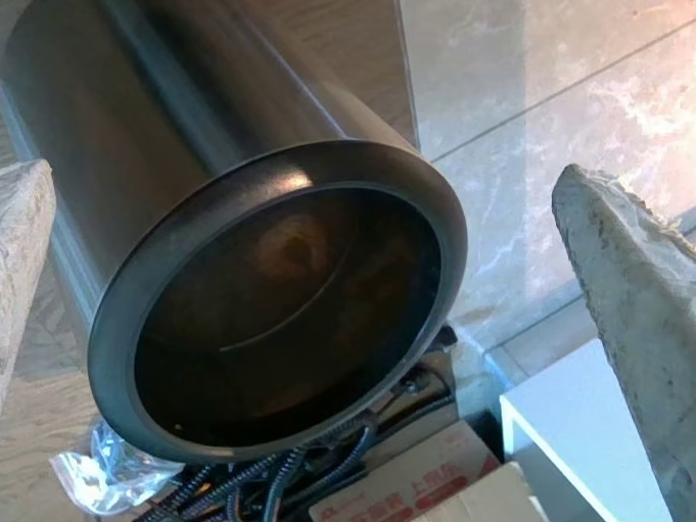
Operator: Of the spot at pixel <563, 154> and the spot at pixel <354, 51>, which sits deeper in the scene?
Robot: spot at pixel <563, 154>
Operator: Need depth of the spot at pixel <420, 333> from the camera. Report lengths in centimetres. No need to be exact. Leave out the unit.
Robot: 39
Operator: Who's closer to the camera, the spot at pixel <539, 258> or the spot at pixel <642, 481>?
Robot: spot at pixel <642, 481>
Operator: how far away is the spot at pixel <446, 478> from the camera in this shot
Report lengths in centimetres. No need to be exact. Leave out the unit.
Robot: 114
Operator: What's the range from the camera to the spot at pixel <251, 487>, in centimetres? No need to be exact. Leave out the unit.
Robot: 93
